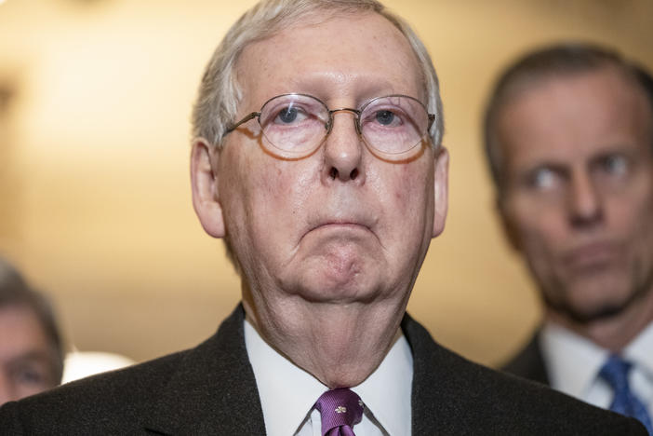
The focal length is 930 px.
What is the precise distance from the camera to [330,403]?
2178 millimetres

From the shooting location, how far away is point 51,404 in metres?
2.22

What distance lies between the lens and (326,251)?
2.10 metres

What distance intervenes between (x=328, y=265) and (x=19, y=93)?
4871 mm

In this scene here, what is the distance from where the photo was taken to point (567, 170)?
3.58 meters

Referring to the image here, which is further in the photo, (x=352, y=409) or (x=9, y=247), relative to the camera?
(x=9, y=247)

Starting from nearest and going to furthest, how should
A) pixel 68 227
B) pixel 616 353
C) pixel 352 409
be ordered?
pixel 352 409 → pixel 616 353 → pixel 68 227

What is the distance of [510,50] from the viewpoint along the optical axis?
22.0ft

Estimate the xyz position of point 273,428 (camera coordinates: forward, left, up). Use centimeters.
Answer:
(218, 13, -49)

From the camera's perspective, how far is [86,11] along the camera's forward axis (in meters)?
6.41

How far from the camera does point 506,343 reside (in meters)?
6.59

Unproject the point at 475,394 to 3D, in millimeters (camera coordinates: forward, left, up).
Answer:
(2383, -383, -452)

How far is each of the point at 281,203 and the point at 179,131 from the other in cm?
457

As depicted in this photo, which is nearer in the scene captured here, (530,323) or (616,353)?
(616,353)

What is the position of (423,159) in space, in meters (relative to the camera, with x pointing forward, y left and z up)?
(2.29, -0.24, 0.14)

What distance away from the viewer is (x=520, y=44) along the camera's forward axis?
21.9 feet

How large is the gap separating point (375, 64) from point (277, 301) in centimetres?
61

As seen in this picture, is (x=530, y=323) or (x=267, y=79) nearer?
(x=267, y=79)

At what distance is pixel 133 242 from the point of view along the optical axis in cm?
643

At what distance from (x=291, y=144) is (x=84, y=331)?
15.0 feet

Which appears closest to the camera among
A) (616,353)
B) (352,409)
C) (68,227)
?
(352,409)

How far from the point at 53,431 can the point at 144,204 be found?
438 cm

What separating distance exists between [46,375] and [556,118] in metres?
2.14
